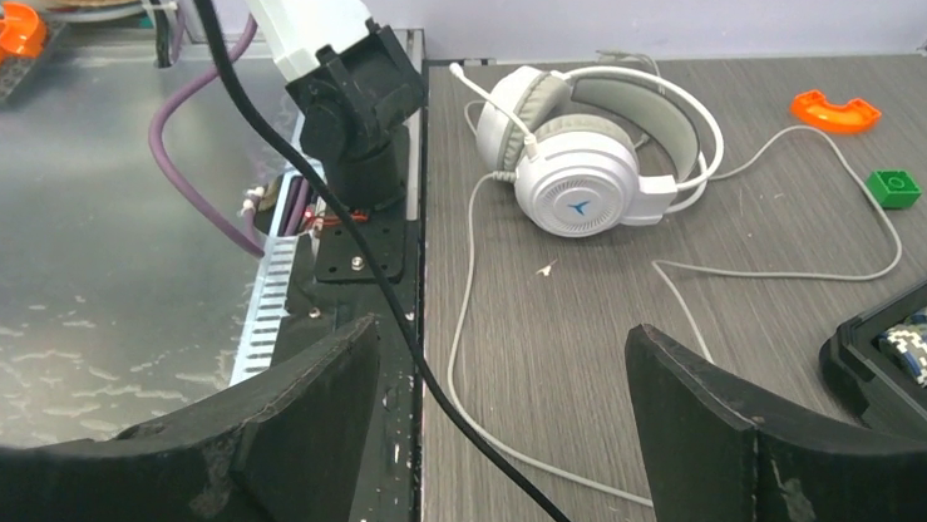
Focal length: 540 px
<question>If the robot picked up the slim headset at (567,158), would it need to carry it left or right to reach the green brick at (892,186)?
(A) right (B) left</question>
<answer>(A) right</answer>
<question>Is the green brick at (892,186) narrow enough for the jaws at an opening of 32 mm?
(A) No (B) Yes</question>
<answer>(A) No</answer>
